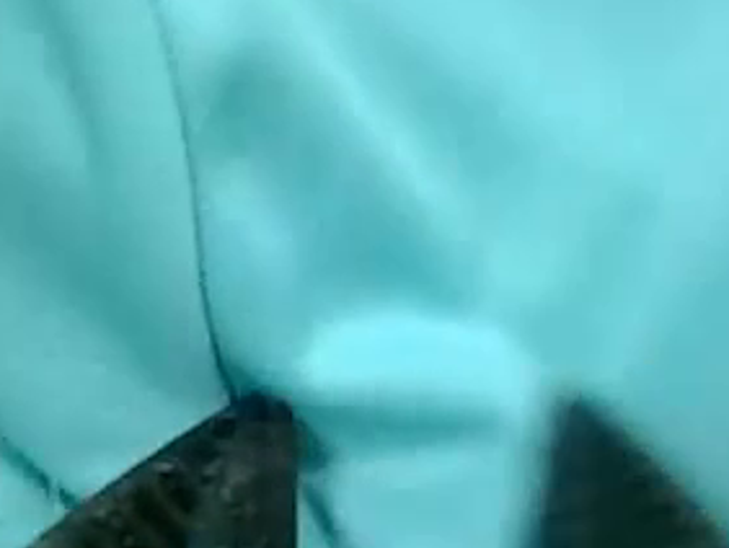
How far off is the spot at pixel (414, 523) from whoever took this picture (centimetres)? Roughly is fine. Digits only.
13
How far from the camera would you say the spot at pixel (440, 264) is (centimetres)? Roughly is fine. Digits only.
14
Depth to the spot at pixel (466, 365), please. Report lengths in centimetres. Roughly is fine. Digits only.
14
